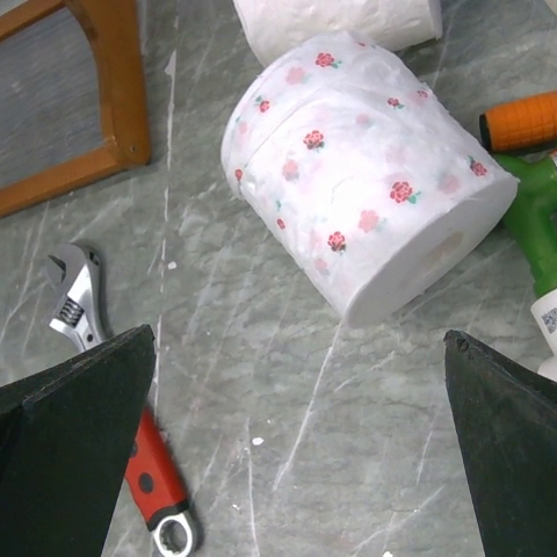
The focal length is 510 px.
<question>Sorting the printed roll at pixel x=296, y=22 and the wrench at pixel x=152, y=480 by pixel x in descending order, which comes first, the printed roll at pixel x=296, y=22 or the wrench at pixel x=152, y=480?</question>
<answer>The printed roll.</answer>
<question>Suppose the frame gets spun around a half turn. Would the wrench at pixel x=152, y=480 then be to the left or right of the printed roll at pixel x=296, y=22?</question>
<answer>Right.</answer>
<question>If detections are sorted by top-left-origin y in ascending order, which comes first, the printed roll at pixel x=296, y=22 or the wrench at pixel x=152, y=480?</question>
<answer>The printed roll.</answer>
